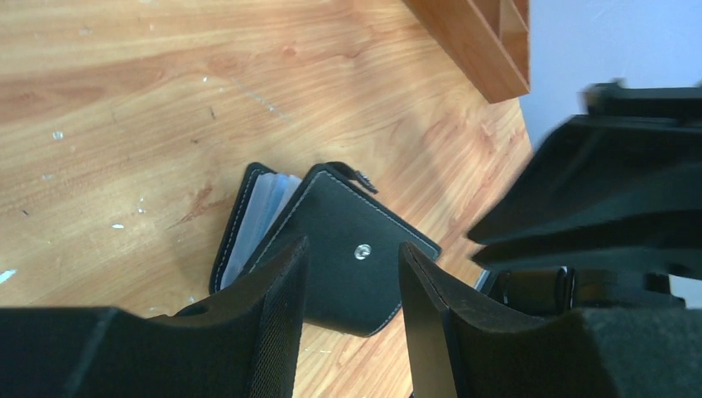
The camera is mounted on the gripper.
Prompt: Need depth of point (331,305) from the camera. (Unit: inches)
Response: 7.4 in.

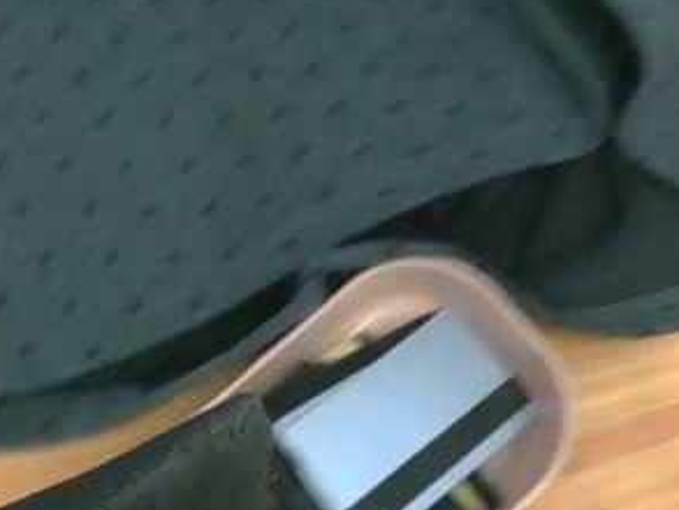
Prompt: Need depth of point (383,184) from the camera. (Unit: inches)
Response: 15.2 in.

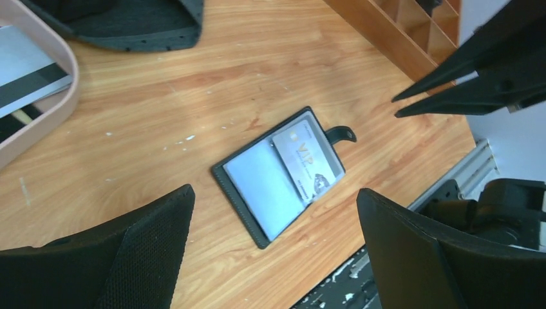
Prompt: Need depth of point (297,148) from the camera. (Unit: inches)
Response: 12.8 in.

